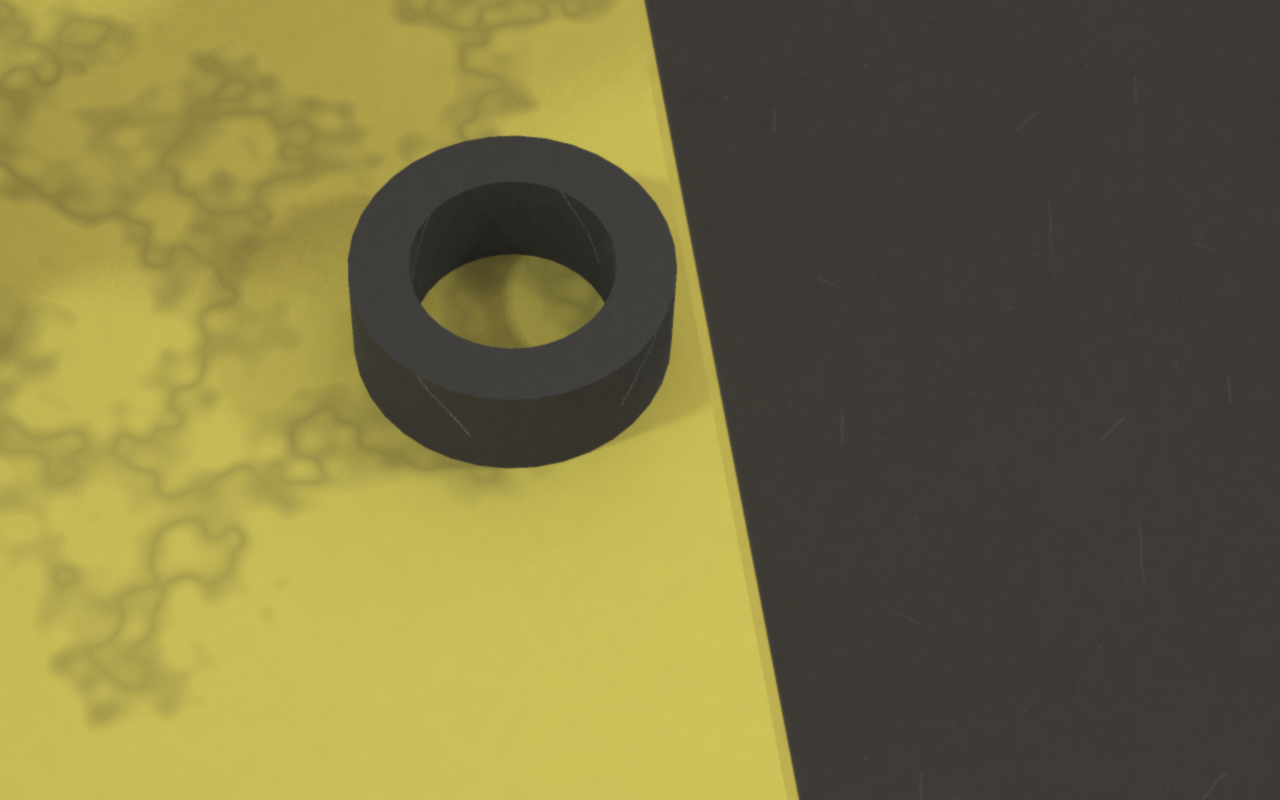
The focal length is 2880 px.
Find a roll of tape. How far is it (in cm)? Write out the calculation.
Position in the image: (512, 217)
Edges: (512, 136), (512, 467)
Size in pixels = 467 - 136 = 331 px
Real size ≈ 5.4 cm
Depth = focal length × real size / size in pixels = 2880 × 5.4 / 331 = 47.0 cm
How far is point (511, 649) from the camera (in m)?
0.427
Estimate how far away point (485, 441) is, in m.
0.438
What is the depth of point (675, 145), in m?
1.308
